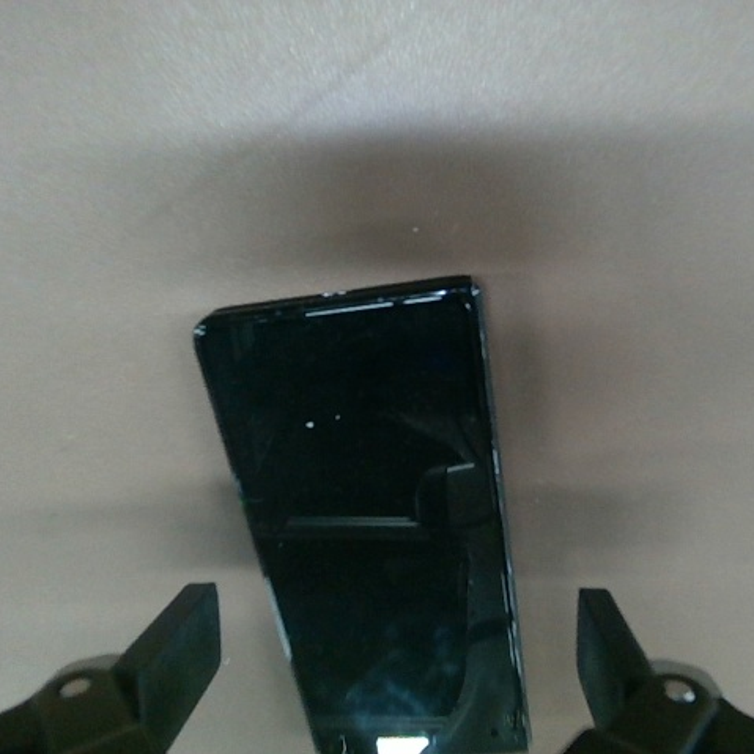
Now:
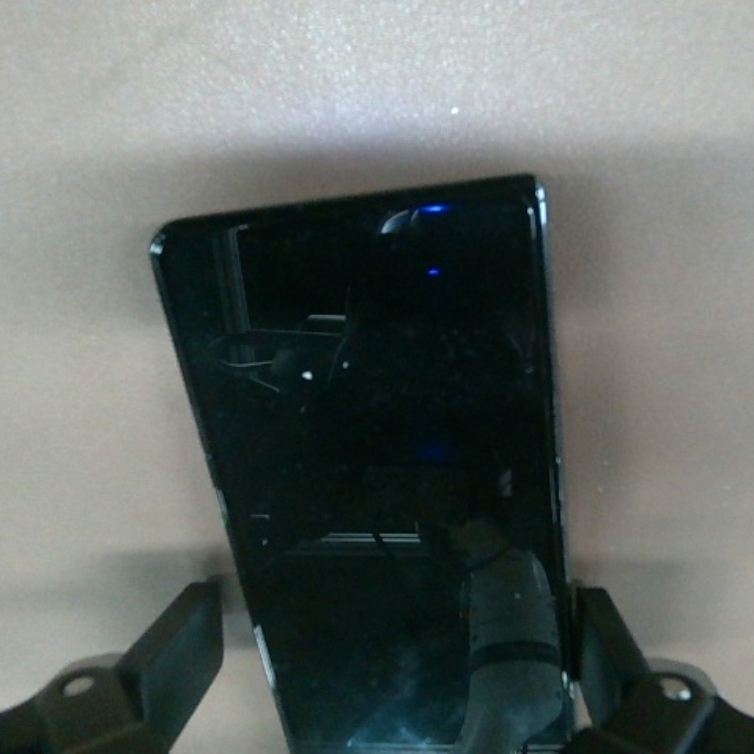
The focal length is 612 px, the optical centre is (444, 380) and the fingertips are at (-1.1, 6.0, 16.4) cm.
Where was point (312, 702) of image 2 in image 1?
[320, 669]
